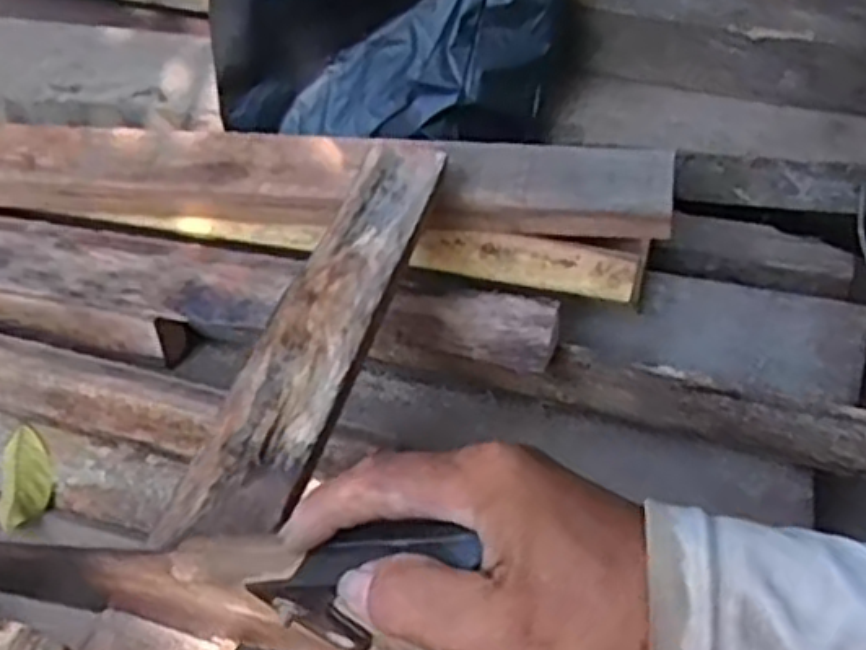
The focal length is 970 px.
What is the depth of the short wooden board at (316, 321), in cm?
61.3
